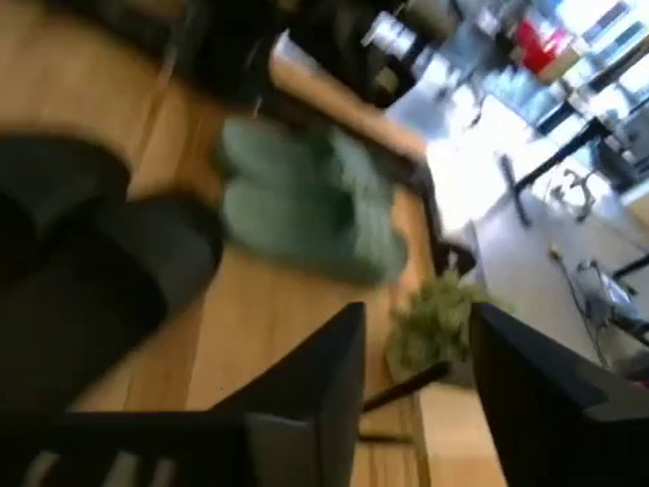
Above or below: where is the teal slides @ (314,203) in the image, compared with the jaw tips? Above
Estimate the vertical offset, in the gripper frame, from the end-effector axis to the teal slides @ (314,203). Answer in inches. 3.3 inches down
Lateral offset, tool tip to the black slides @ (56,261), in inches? 9.7 inches left
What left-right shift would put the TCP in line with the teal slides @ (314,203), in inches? 3.6 inches left
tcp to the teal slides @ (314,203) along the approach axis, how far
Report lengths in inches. About 16.5 inches
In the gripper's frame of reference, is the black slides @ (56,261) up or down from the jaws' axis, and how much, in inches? 2.6 inches down
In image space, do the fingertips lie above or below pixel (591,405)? Above
